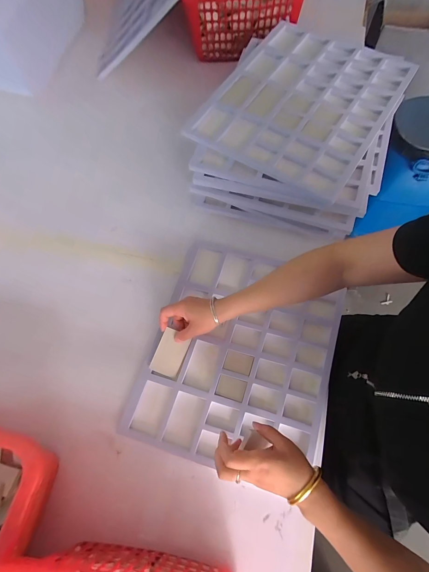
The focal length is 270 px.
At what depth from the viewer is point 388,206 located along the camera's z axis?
1.035 m

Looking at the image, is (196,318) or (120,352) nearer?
(196,318)

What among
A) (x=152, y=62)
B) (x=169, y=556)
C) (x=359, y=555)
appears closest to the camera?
(x=359, y=555)

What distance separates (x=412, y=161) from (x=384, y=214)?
0.194 m

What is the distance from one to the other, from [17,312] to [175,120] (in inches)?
24.25

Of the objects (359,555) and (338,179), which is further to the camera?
(338,179)

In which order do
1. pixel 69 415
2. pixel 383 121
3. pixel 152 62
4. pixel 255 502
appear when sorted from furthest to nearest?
pixel 152 62, pixel 383 121, pixel 69 415, pixel 255 502

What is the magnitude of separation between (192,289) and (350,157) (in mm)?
403

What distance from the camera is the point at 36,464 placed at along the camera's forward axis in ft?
1.207

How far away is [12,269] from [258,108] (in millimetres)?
622

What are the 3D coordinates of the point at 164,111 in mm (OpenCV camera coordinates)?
(-128, -457, 781)

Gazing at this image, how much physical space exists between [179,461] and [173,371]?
15.8 cm

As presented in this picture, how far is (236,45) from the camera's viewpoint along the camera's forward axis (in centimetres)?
80.8

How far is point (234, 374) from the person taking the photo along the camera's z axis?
50.3cm

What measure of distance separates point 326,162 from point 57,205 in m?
0.589

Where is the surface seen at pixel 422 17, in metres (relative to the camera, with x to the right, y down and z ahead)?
(0.894, -1.130, 1.213)

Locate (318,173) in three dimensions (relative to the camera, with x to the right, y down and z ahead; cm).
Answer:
(20.0, -20.8, 52.5)

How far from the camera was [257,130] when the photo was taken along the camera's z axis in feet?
1.875

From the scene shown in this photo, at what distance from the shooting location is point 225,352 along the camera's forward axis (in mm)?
521

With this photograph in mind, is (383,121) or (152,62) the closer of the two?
(383,121)

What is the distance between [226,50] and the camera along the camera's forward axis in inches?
32.42

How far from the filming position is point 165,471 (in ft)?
1.494

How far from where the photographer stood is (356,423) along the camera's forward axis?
1.423 ft
